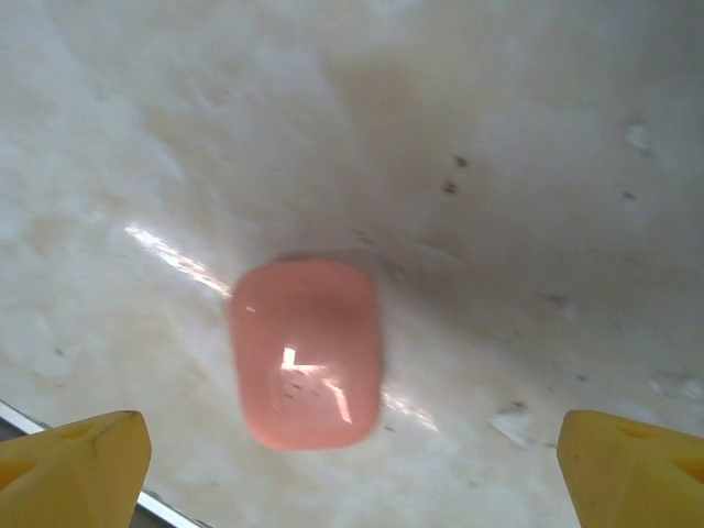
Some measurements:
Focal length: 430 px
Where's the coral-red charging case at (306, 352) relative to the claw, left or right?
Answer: left
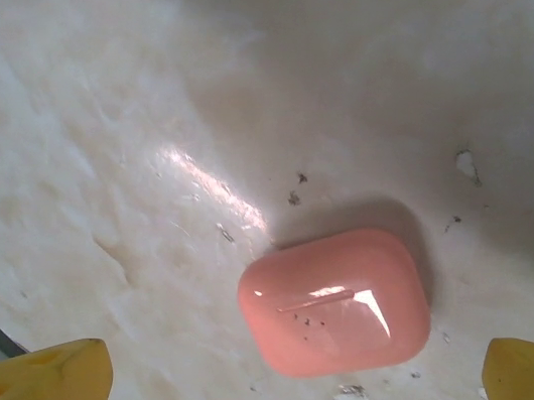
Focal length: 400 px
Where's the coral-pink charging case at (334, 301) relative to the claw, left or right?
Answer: right
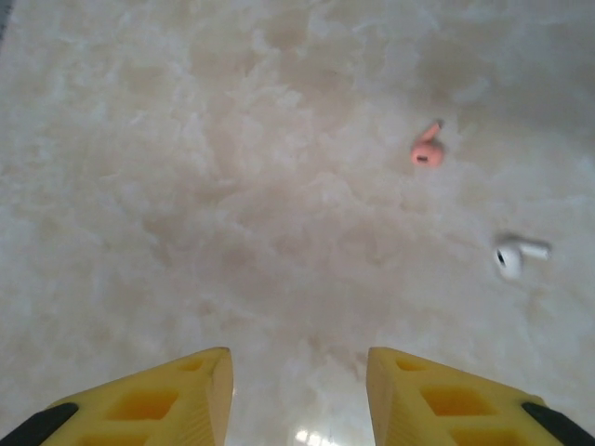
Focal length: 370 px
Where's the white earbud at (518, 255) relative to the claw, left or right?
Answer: right
